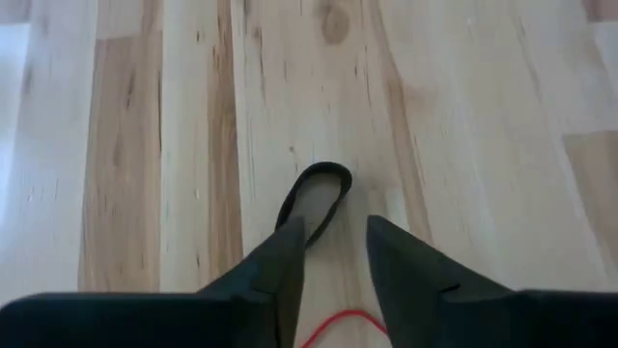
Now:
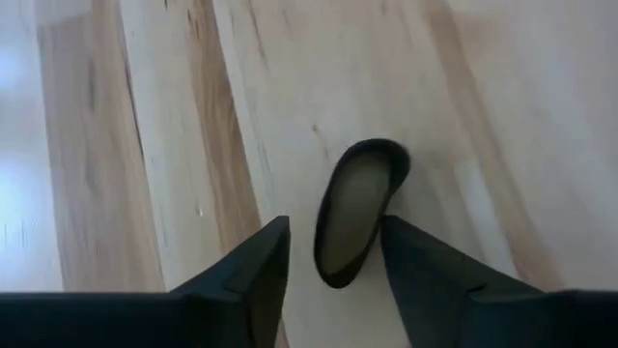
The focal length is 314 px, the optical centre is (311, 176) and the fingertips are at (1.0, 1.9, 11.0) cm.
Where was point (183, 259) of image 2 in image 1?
[178, 232]
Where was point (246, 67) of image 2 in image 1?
[250, 96]
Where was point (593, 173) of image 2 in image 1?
[482, 211]
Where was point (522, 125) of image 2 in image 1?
[439, 169]
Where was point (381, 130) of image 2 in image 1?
[339, 156]
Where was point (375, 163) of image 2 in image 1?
[328, 179]
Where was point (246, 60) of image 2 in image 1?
[250, 91]
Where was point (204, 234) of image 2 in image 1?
[196, 213]
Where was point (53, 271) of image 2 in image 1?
[75, 230]
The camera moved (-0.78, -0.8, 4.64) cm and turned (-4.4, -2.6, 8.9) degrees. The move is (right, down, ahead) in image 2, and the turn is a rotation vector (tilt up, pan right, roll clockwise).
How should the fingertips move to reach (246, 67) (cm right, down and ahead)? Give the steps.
Same point in image 1: (250, 96)
Lens distortion: small, but the shift is too small to rely on once the turn is undone
Depth: about 13.7 cm
Right of the camera = (x - centre x) * depth / focal length = (246 - 311) * 13.7 / 314 = -2.8 cm
Down from the camera = (y - centre y) * depth / focal length = (67 - 176) * 13.7 / 314 = -4.8 cm
From the fingertips = (right, down, depth) - fingertips = (-2.8, -4.8, 13.7) - (1.0, 1.9, 11.0) = (-3.8, -6.7, 2.7) cm
Between the fingers? no
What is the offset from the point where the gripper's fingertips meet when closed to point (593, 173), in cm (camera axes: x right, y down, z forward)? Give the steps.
Same point in image 1: (482, 211)
Lens distortion: small
Without the rotation = (482, 211) rotated by (4.4, 2.6, -8.9) degrees = (502, 159)
Parallax in x = 502 - 593 = -91 px
Pixels from centre = 502 - 311 = 191 px
Depth = (focal length * move right - pixels from centre * move ahead) / parallax = (314 * (-0.78) - 191 * 4.64) / (-91) = (-244.92 - 886.24) / (-91) = -1131.16 / (-91) = 12.4 cm
Right of the camera: about 11.3 cm
Down from the camera: about -0.1 cm
From the fingertips = (right, down, depth) - fingertips = (11.3, -0.1, 12.4) - (1.0, 1.9, 11.0) = (10.3, -2.0, 1.4) cm
Between the fingers? no
